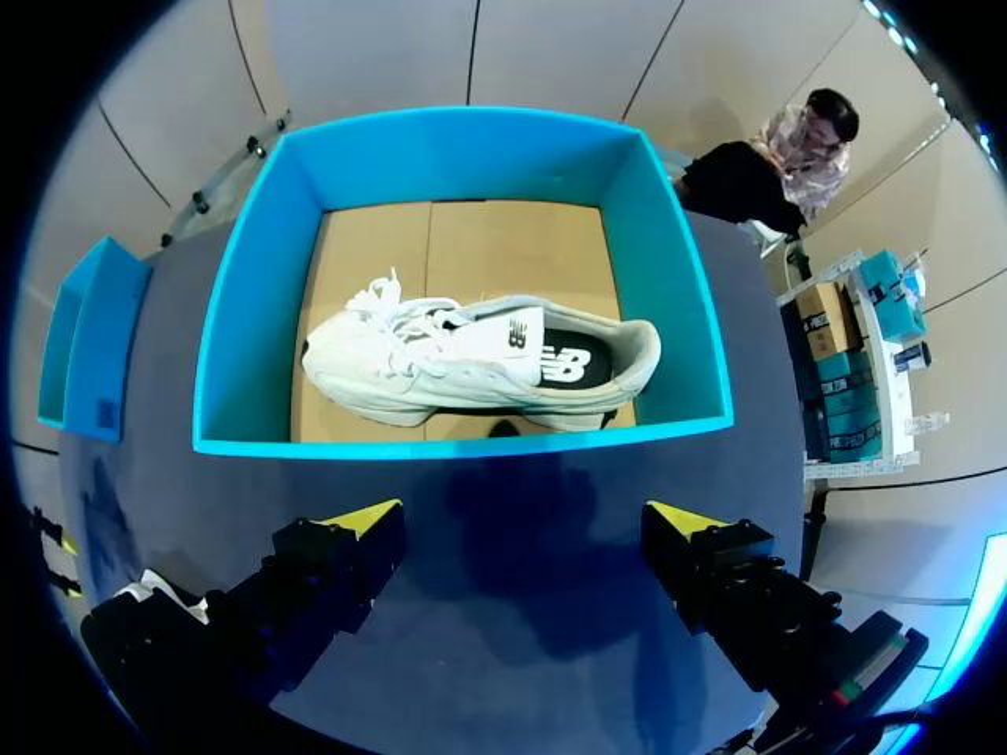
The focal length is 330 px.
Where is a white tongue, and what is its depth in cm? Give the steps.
Position in the image: (509, 338)
Edge pixels: (448, 339), (541, 346)
Size in the image = sqrt((541 - 448)**2 + (346 - 339)**2) = 93 px
True size ~ 6.2 cm
Distance from the camera = focal length * true size / size in the image = 330 * 6.2 / 93 = 22.0 cm
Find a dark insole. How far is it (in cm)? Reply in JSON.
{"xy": [575, 357], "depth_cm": 28.3}
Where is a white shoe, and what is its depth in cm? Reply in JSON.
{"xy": [397, 360], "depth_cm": 21.2}
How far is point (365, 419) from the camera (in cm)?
28.5
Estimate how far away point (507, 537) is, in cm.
29.0
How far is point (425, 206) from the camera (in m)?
0.338
